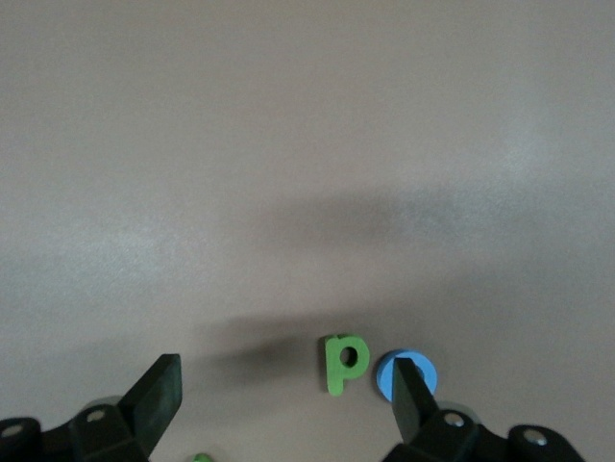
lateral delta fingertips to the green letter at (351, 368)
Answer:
right by 1.3 in
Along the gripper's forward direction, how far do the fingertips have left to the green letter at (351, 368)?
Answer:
1.7 in
